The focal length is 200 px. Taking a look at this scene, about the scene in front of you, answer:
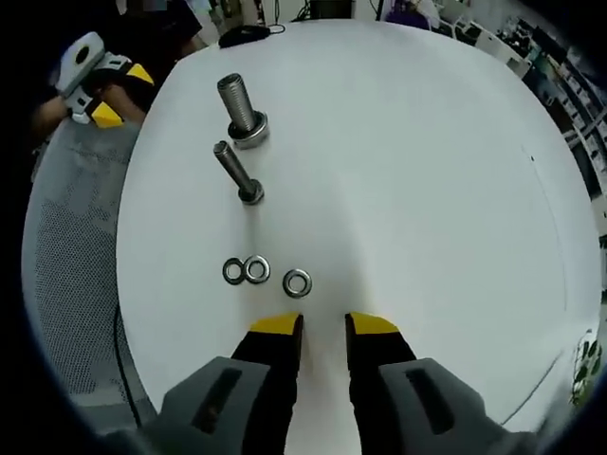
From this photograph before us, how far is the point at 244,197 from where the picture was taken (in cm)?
14.2

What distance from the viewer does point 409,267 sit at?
131 millimetres

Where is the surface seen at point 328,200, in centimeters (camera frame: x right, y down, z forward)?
(1.0, -2.0, 14.7)

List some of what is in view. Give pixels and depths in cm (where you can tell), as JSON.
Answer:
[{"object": "grey mesh chair", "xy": [66, 276]}, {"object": "white round table", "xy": [408, 162], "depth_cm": 15.5}]

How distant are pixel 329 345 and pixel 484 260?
15.0 cm

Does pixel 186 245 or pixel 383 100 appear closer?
pixel 186 245

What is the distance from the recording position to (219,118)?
0.180 m

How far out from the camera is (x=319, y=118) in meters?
0.171

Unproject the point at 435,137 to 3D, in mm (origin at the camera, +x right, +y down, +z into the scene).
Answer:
(125, -92, 164)

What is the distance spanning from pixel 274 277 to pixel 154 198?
153mm

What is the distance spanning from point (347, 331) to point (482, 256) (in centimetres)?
13.5

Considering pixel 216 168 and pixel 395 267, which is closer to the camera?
pixel 395 267

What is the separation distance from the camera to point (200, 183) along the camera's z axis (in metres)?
0.156

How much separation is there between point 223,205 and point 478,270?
0.223m

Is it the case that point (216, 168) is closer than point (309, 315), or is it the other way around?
point (309, 315)

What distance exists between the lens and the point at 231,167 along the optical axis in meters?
0.106

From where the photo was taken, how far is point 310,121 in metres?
0.170

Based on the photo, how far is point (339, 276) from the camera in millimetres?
131
